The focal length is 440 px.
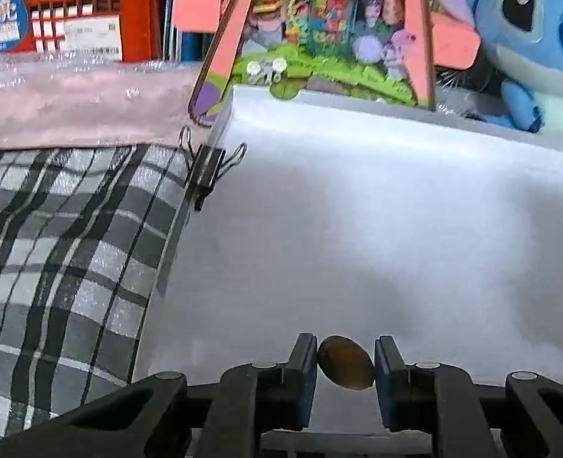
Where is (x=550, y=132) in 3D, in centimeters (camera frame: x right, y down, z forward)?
(21.1, -7.9, 29.7)

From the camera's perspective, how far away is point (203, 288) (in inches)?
8.25

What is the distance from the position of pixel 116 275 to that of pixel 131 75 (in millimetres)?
212

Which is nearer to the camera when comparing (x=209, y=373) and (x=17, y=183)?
(x=209, y=373)

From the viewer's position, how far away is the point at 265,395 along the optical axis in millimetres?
95

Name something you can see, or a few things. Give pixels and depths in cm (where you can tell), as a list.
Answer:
- small brown oval disc [346, 362]
- black binder clip [208, 169]: 23.2 cm
- black-and-white plaid cloth [10, 269]: 20.7 cm
- shallow white tray [411, 234]: 24.7 cm

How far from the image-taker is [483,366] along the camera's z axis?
193 mm

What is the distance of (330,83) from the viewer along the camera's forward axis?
11.59 inches

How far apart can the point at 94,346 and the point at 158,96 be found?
8.52 inches

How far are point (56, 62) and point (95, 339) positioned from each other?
0.294 metres

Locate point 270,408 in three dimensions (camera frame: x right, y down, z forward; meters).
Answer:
(-0.003, 0.040, 0.093)

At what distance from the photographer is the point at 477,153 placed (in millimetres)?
298

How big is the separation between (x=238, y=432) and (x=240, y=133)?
0.243 metres

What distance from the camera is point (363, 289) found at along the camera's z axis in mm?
219

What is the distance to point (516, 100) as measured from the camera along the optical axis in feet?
0.987

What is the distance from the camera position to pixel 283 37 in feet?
0.940

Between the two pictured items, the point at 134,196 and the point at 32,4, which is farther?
the point at 32,4

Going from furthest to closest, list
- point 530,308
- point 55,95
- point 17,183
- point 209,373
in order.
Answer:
point 55,95 > point 17,183 > point 530,308 > point 209,373
